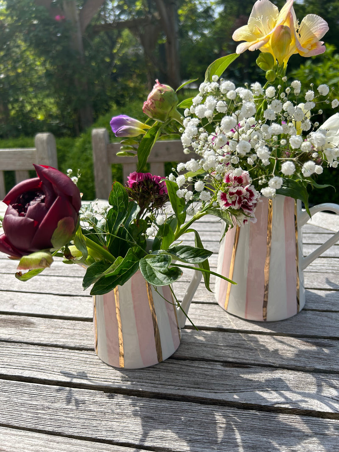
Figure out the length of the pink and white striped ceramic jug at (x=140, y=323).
0.147 m

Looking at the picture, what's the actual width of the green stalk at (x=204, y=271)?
0.002 m

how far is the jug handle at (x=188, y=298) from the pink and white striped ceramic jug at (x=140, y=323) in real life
0.072 m

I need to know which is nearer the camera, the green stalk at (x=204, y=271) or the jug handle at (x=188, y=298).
The green stalk

